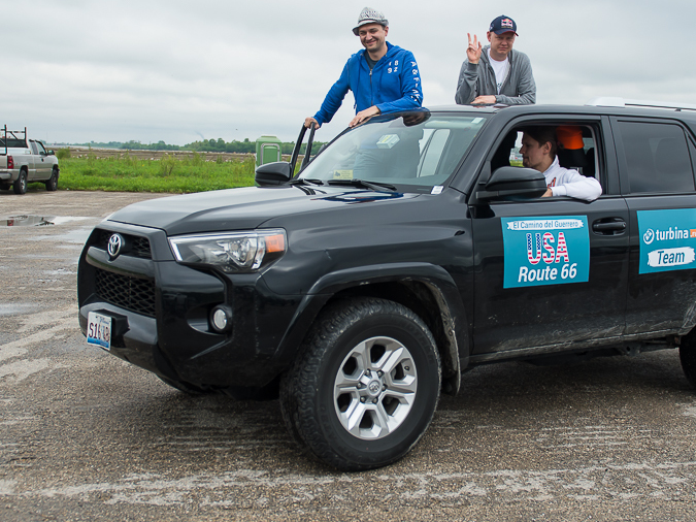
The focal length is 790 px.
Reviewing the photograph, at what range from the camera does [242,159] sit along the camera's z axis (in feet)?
229

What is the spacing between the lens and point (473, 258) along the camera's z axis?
12.8 feet

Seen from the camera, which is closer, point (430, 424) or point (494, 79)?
point (430, 424)

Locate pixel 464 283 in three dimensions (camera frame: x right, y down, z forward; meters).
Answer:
(0.57, 0.11, 3.88)

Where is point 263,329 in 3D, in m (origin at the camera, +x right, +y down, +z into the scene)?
(-0.36, 0.29, 3.44)

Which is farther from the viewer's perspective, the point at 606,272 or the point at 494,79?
the point at 494,79

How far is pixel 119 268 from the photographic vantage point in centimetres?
381

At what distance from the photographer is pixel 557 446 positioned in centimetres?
405

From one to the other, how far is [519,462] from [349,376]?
0.95 metres

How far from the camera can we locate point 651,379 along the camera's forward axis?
541cm

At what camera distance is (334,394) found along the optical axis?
356 cm

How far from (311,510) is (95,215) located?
51.3 feet

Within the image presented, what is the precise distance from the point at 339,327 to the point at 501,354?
3.41ft

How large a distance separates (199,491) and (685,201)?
321cm

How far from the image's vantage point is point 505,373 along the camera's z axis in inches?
216

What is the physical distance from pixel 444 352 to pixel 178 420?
153 cm

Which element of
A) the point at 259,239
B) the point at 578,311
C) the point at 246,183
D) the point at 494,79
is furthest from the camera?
the point at 246,183

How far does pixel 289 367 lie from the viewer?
3558 millimetres

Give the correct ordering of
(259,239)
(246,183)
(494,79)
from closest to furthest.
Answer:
(259,239) → (494,79) → (246,183)

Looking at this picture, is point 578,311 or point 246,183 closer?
point 578,311

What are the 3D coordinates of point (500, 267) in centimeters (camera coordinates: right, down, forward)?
(77, 3, 398)

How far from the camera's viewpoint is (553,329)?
422 centimetres

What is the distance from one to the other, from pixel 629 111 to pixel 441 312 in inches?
74.8
